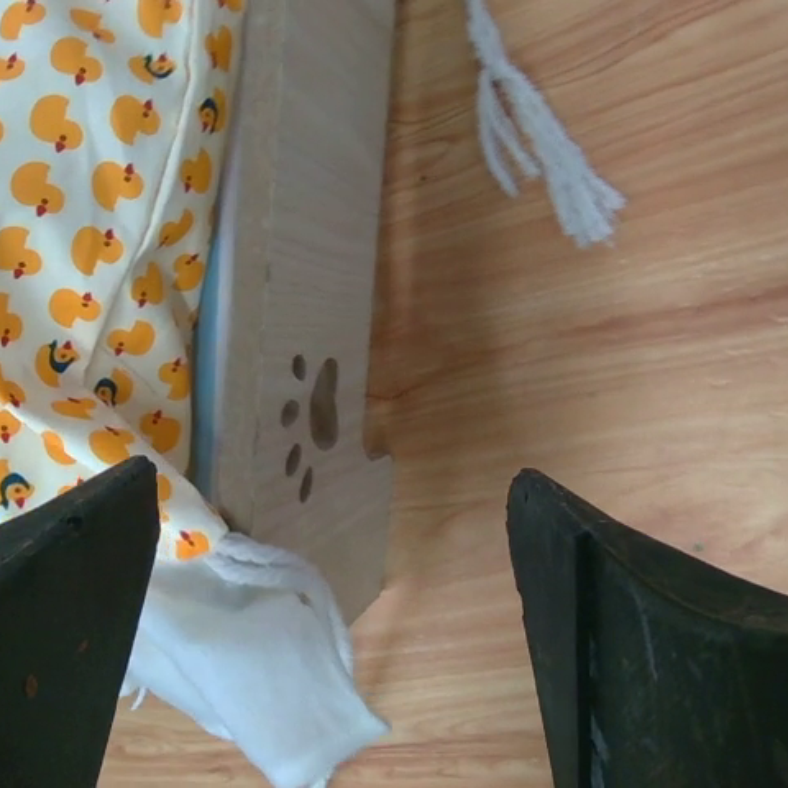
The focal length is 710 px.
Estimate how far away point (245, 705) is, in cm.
19.4
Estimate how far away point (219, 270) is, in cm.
27.0
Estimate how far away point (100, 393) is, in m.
0.26
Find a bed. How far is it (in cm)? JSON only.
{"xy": [311, 247], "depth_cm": 24.3}
